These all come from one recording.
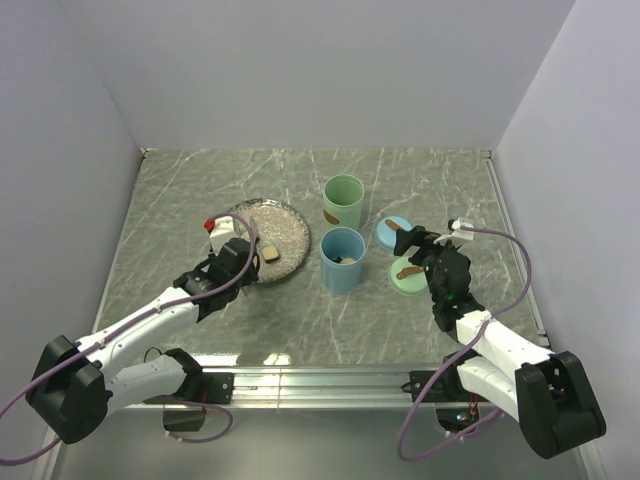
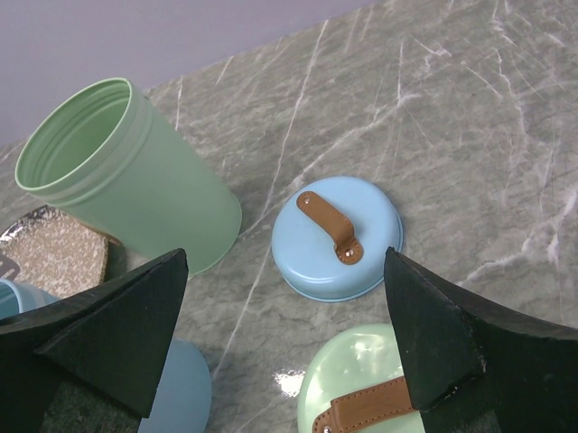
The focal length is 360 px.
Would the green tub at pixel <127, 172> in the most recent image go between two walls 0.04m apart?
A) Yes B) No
B)
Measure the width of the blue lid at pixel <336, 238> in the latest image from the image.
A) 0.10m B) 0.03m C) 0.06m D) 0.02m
A)
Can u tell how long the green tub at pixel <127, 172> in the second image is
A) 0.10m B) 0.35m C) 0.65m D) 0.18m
D)
